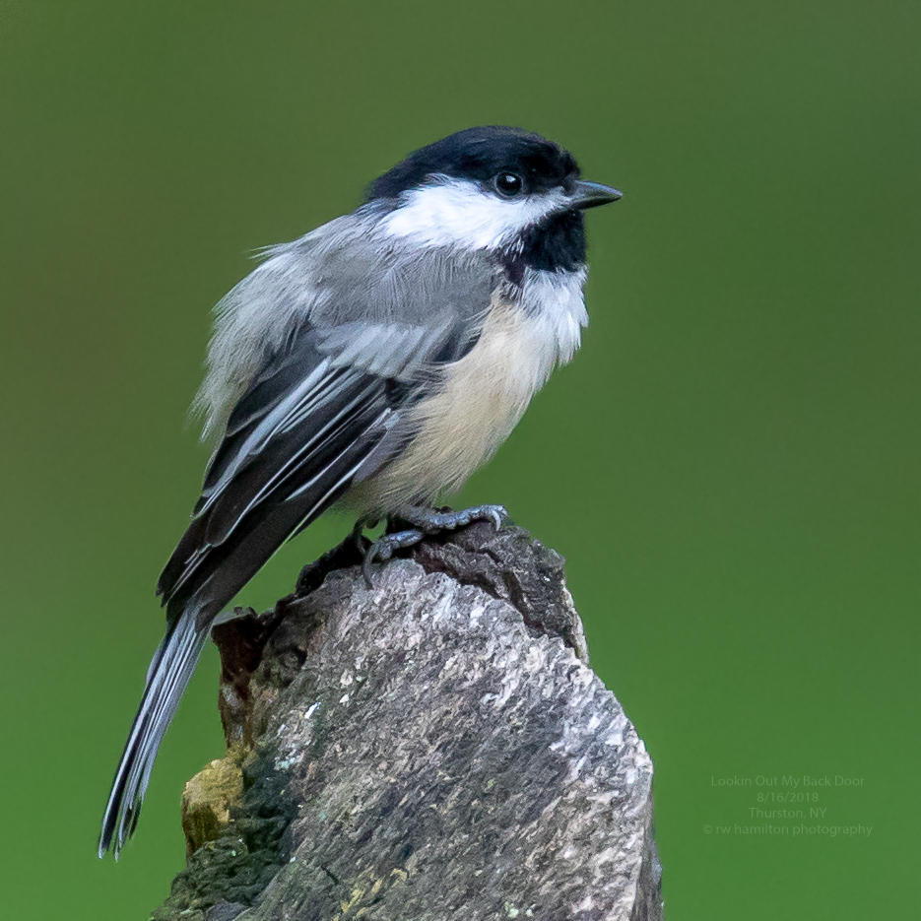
What is the true length of the bird, not its size in pixels?
Roughly 12.0 cm.
8 cm: is the bird wider than that?
no
